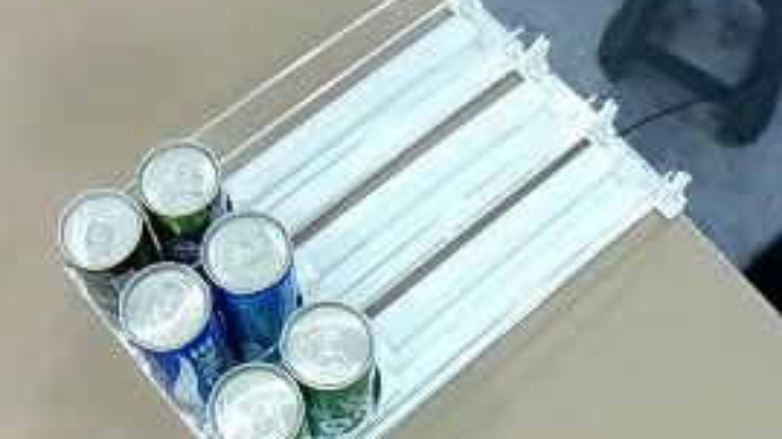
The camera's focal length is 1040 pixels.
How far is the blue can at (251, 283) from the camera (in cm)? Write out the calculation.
True size ≈ 4.2 cm
Edges: (215, 297), (291, 268)
Size in the image = √((291 − 215)² + (297 − 268)²) = 81 px
Distance = focal length × true size / size in the image = 1040 × 4.2 / 81 = 53.9 cm
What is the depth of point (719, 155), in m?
1.84
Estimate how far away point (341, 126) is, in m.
0.76
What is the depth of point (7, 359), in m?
0.68
